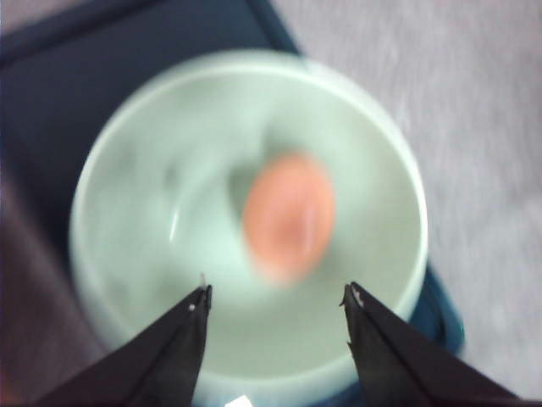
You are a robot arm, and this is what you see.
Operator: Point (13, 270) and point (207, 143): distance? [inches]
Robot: 4.3
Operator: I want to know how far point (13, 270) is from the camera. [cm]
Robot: 18.2
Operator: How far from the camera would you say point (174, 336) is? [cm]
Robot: 9.2
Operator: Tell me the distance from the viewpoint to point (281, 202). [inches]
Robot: 7.1
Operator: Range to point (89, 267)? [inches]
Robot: 5.6
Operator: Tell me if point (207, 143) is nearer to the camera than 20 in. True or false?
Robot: True.
